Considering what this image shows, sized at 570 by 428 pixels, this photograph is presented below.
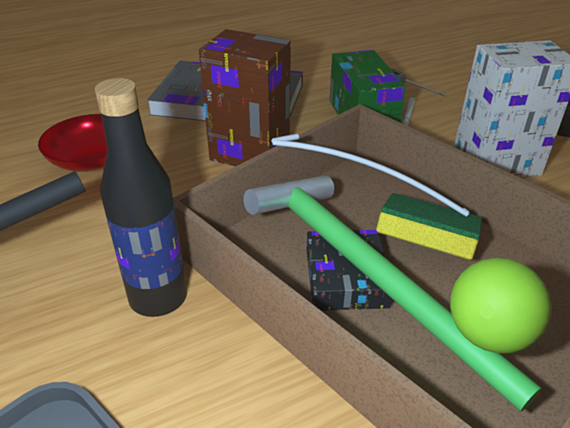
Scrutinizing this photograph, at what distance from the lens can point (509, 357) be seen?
50.7 centimetres

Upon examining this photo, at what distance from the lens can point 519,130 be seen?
26.86 inches

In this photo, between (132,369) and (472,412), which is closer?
(472,412)

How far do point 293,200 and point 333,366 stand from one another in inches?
7.75

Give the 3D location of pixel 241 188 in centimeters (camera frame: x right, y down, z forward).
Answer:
(-4.9, -2.9, 63.1)

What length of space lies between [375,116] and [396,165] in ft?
0.22

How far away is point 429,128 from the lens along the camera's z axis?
828 millimetres

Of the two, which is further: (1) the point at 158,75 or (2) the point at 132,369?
(1) the point at 158,75

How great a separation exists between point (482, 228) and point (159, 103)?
49.7 centimetres

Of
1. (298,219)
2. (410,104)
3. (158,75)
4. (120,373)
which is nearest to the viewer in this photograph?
(120,373)

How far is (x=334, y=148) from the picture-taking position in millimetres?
722

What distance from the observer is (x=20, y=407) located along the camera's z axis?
0.45 m

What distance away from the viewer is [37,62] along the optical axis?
100.5 centimetres

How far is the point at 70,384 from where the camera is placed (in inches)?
18.27

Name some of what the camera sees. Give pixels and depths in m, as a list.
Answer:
- box (514, 105): 0.657 m
- pen (409, 110): 0.850 m
- bottle (139, 206): 0.461 m
- sponge (429, 225): 0.574 m

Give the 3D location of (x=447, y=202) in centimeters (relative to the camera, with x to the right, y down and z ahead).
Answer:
(17.8, -1.3, 60.8)

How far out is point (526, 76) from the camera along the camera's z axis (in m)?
0.64

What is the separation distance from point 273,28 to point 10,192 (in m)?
0.64
